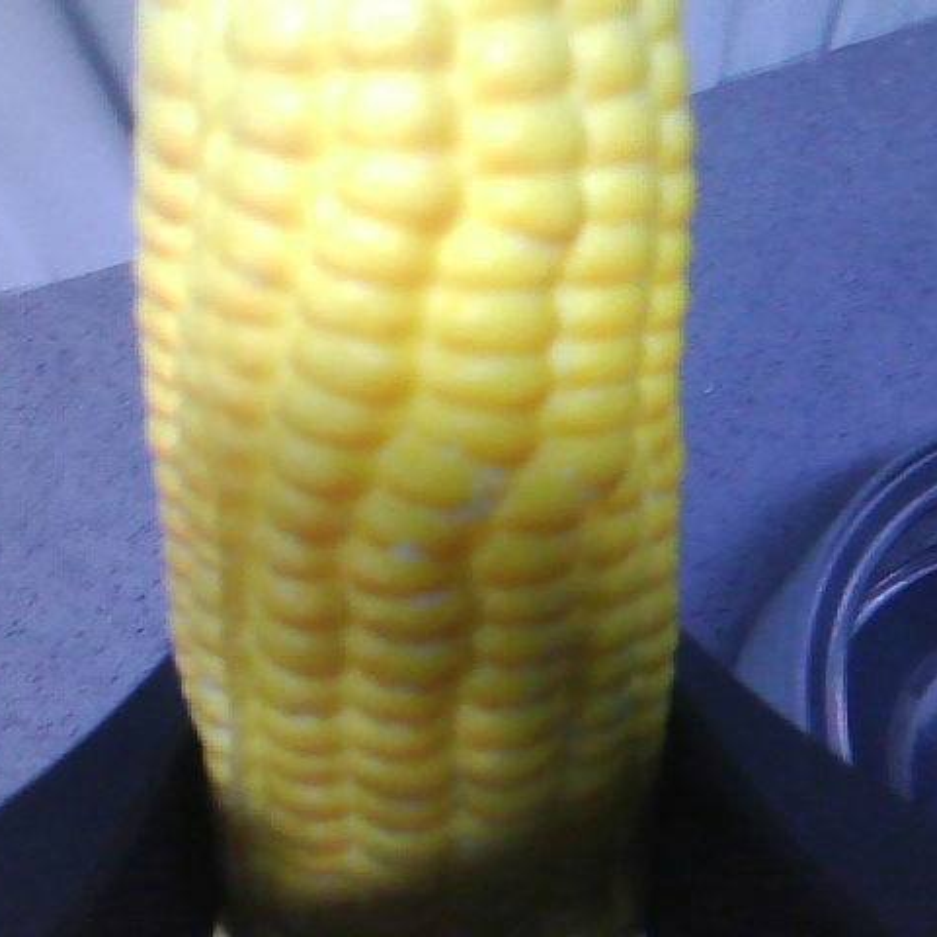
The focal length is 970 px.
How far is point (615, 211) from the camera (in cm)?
7.1
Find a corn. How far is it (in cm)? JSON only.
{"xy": [416, 205], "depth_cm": 6.7}
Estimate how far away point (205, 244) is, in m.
0.072
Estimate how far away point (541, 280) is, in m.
0.070
